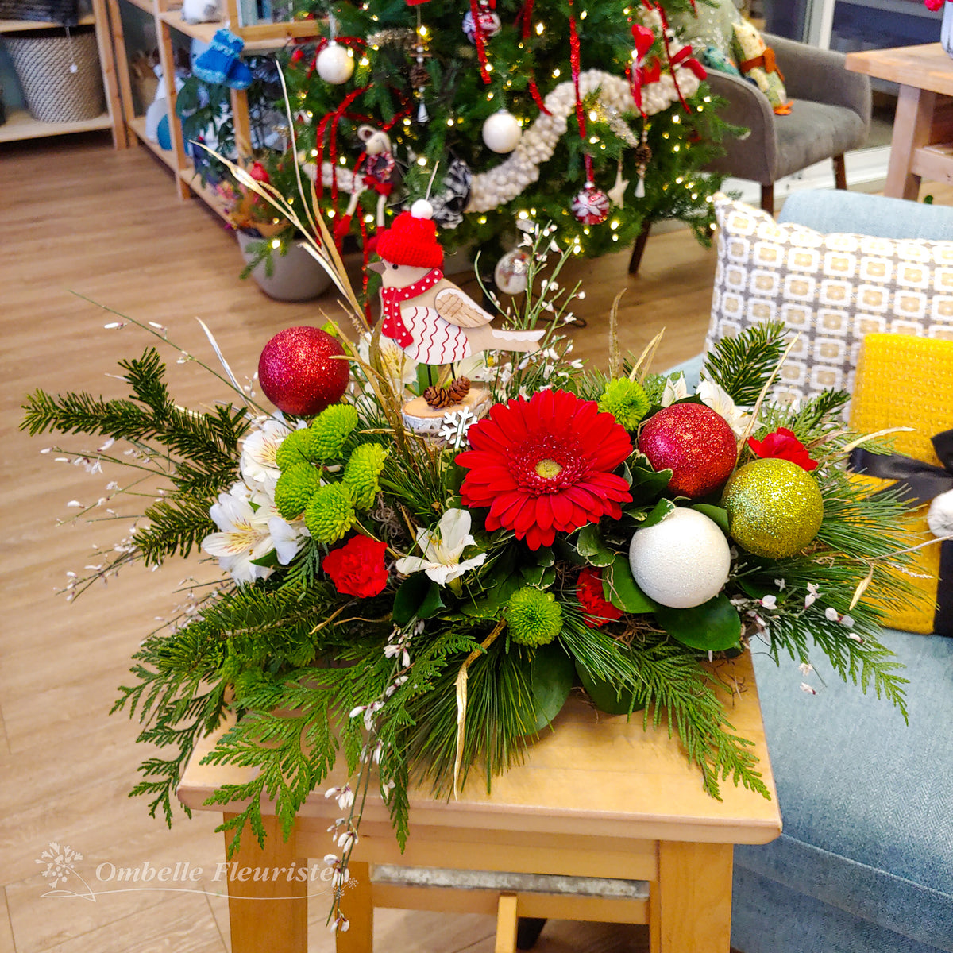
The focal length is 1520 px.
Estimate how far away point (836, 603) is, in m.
0.988
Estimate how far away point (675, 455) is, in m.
0.981
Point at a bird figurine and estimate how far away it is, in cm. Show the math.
Position in the image: (434, 299)
Edge pixels: (382, 232), (473, 352)
Apparent span = √((473 - 382)² + (352 - 232)²) = 151 px
Physical span ≈ 10.2 cm
Depth = focal length × physical span / apparent span = 1520 × 10.2 / 151 = 102.7 cm
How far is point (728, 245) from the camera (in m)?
1.503
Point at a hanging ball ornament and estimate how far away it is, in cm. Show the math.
Position in the image: (773, 507)
Edge pixels: (738, 471), (807, 543)
Apparent span = √((807 - 738)² + (543 - 471)²) = 100 px
Physical span ≈ 6.3 cm
Depth = focal length × physical span / apparent span = 1520 × 6.3 / 100 = 95.8 cm
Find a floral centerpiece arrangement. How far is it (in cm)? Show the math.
Position in the image: (476, 544)
Edge pixels: (76, 584), (897, 511)
Apparent span = √((897 - 76)² + (584 - 511)²) = 824 px
Physical span ≈ 53.9 cm
Depth = focal length × physical span / apparent span = 1520 × 53.9 / 824 = 99.4 cm
